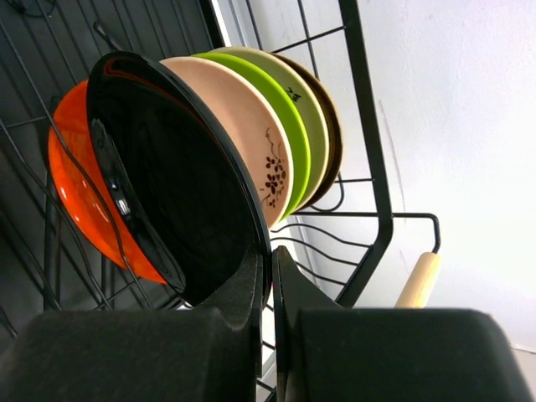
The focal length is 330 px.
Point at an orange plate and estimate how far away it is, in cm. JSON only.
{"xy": [86, 211], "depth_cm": 23.1}
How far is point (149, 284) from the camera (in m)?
0.294
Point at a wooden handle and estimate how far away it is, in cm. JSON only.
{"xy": [420, 285], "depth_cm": 25.8}
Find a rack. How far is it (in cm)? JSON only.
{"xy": [53, 270], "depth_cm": 24.2}
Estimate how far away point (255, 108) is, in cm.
22.4
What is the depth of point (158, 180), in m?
0.190
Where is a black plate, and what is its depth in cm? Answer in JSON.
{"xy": [181, 188], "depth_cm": 18.2}
